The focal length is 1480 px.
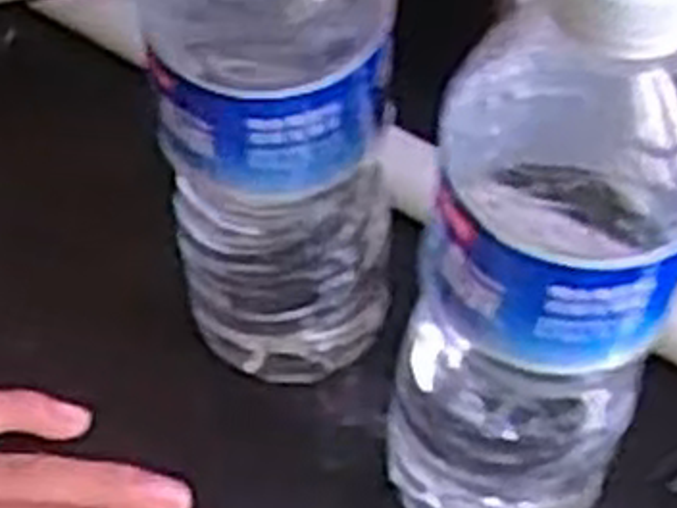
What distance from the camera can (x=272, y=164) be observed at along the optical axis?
375 millimetres

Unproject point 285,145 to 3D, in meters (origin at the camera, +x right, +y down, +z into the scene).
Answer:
(-0.013, -0.027, 0.369)

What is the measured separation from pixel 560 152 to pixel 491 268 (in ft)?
0.203

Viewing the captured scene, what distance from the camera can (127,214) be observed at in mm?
597

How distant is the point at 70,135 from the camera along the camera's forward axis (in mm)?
576

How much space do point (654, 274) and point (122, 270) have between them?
0.321m

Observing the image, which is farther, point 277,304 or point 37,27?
point 37,27

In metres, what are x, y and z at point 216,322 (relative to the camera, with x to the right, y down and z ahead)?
(-0.039, 0.022, 0.469)

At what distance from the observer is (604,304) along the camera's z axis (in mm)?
337

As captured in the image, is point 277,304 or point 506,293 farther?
point 277,304

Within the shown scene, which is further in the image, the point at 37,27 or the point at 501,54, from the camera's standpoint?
the point at 37,27

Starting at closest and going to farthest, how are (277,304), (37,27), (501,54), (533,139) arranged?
(501,54)
(533,139)
(277,304)
(37,27)

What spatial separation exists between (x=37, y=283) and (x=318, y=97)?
28.3 centimetres

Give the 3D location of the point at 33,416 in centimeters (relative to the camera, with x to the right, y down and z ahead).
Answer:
(-9.7, 5.2, 47.0)

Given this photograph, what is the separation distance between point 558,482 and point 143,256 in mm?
232

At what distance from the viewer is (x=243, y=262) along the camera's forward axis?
448 millimetres

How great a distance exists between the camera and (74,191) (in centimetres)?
58.9

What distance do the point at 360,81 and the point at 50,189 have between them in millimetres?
257

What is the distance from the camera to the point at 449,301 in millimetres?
379

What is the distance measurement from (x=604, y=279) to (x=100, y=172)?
303 millimetres

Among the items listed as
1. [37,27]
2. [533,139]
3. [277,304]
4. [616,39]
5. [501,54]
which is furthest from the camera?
[37,27]

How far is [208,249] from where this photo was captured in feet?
1.462

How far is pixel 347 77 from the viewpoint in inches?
13.93
